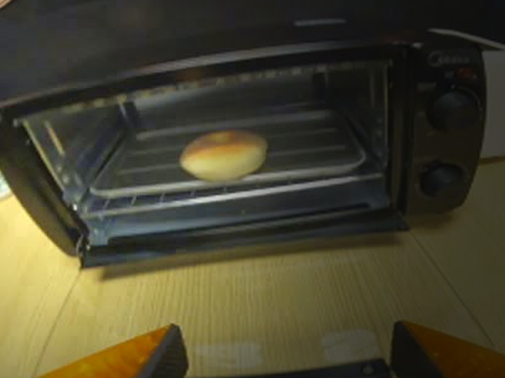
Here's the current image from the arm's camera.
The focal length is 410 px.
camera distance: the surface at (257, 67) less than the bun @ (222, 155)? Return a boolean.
True

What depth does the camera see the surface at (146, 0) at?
70.8 centimetres

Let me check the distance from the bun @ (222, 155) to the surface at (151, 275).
14.4 centimetres

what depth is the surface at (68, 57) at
77.8 centimetres

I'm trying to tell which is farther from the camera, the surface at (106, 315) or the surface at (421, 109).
The surface at (106, 315)

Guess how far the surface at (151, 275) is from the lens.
35.7 centimetres

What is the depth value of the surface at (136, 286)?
34.6 centimetres

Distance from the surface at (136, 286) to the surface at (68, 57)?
67.8 centimetres

